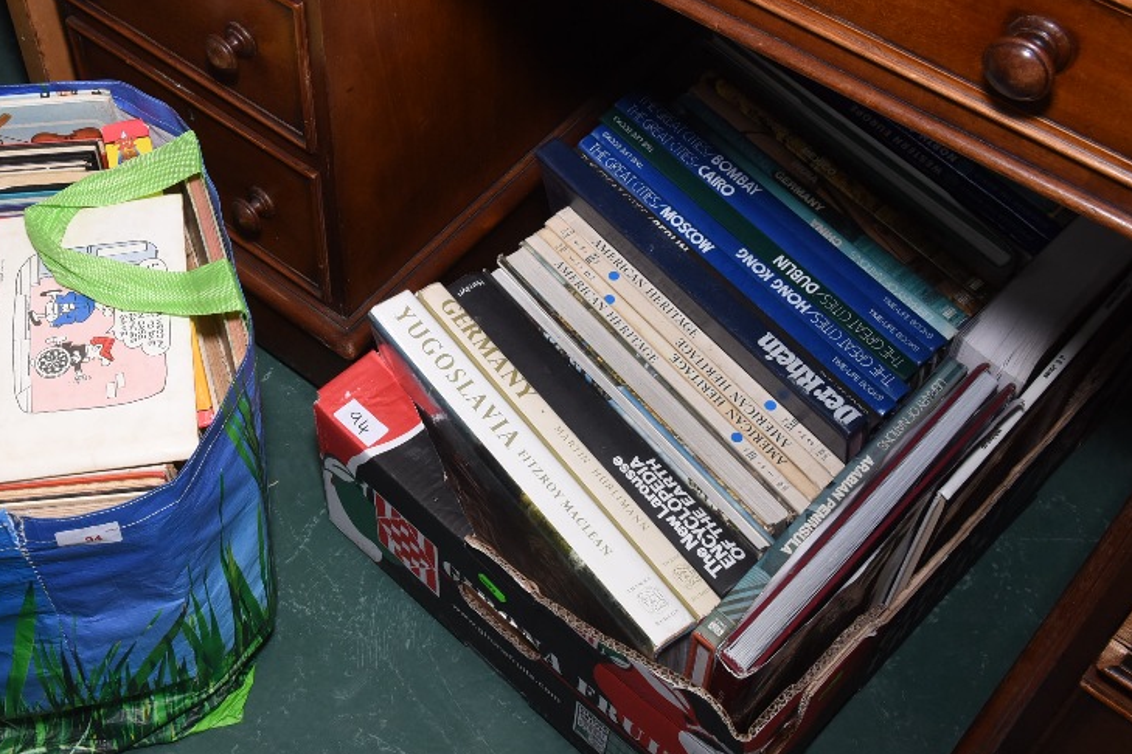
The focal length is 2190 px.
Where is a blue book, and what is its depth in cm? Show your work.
Position in the image: (711, 300)
Edge pixels: (541, 148), (864, 436)
Apparent size = √((864 − 541)² + (436 − 148)²) = 433 px
Actual size ≈ 29.3 cm
Depth = focal length × actual size ÷ apparent size = 2190 × 29.3 ÷ 433 = 148.2 cm
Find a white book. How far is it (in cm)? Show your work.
Position in the image: (530, 469)
Edge pixels: (384, 301), (679, 636)
Apparent size = √((679 − 384)² + (636 − 301)²) = 446 px
Actual size ≈ 29.3 cm
Depth = focal length × actual size ÷ apparent size = 2190 × 29.3 ÷ 446 = 143.9 cm
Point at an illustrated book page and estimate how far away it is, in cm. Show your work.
Position in the image: (81, 354)
Edge pixels: (59, 475), (106, 208)
Apparent size = √((106 − 59)² + (475 − 208)²) = 271 px
Actual size ≈ 17.0 cm
Depth = focal length × actual size ÷ apparent size = 2190 × 17.0 ÷ 271 = 137.4 cm
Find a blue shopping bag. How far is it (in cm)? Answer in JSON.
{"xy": [28, 581], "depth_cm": 133.1}
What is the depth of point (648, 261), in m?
1.502
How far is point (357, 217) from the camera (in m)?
1.553
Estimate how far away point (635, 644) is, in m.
1.393
